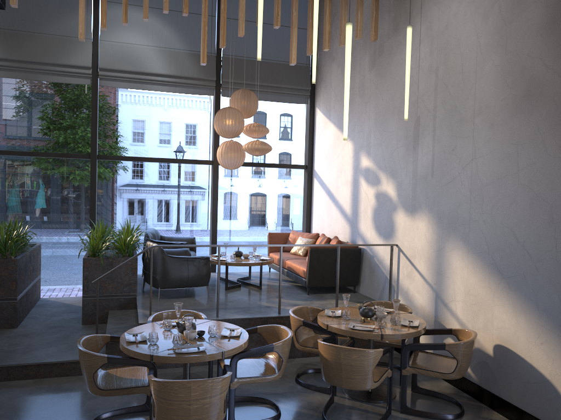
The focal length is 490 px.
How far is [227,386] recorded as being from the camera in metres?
3.40

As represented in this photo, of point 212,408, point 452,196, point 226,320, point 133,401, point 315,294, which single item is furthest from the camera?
point 315,294

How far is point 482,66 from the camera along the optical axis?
16.1 ft

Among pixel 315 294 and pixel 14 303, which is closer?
pixel 14 303

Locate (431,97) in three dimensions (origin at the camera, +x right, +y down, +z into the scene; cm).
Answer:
(178, -133, 572)

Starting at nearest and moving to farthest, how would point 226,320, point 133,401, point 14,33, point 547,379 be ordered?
point 547,379
point 133,401
point 226,320
point 14,33

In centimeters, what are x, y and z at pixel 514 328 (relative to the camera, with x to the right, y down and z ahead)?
(214, 109, 445)

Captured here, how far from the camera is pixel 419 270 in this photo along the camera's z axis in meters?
5.90

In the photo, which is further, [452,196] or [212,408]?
[452,196]

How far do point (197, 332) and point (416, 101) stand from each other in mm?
3862

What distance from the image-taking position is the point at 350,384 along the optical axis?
4.09 metres

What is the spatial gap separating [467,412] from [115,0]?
26.0ft

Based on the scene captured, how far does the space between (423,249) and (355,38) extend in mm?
2966

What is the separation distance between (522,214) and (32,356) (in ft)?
17.0

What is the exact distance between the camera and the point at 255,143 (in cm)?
748

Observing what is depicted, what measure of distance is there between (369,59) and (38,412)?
6067 millimetres

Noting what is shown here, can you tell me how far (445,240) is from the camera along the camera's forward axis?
5.42m

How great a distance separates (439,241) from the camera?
5.53 m

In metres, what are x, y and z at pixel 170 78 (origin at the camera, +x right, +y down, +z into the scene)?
(-1.91, -2.29, 8.45)

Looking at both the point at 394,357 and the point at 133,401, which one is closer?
the point at 133,401

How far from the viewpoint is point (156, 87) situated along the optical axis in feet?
27.6

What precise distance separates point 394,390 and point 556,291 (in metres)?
1.91

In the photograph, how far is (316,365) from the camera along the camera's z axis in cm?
572
